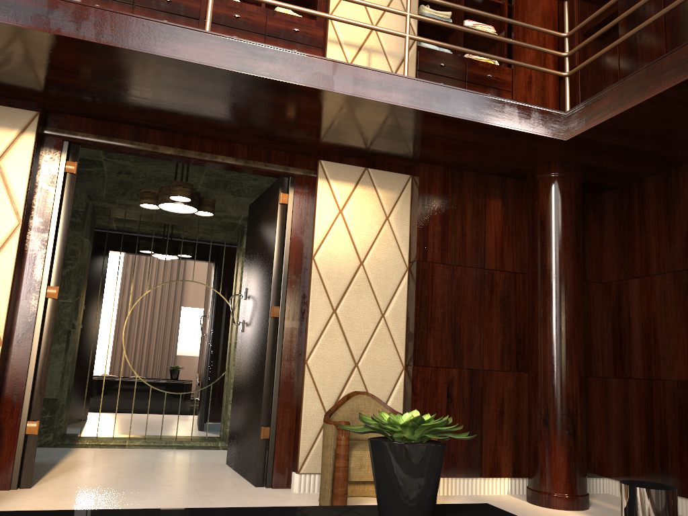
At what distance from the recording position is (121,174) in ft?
14.9

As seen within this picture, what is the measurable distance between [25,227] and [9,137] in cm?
45

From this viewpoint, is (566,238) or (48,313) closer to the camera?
(48,313)

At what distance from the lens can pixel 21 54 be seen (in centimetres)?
259

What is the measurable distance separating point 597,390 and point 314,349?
186 cm

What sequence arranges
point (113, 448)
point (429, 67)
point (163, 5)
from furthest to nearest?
point (113, 448)
point (429, 67)
point (163, 5)

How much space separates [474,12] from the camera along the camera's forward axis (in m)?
3.17

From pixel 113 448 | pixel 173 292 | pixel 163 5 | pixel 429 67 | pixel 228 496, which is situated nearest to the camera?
pixel 228 496

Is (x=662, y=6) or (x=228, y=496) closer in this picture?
(x=228, y=496)

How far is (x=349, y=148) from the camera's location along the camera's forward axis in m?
3.46

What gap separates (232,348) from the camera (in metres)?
4.95

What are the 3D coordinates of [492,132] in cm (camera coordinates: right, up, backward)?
(78, 66, -313)

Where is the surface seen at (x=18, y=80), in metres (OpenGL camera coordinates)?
(-1.56, 0.85, -2.85)

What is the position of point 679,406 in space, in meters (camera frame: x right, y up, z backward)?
(1.83, -0.81, -3.25)

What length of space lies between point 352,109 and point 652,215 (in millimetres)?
1977

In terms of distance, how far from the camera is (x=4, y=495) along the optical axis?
2.76 m

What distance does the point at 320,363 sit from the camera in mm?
3311

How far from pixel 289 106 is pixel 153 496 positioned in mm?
2027

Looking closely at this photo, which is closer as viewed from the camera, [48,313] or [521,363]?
[48,313]

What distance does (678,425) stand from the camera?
325 centimetres

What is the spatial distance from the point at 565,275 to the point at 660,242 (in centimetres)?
65

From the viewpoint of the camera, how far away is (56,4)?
7.99 feet

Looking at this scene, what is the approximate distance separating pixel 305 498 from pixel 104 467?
1343mm
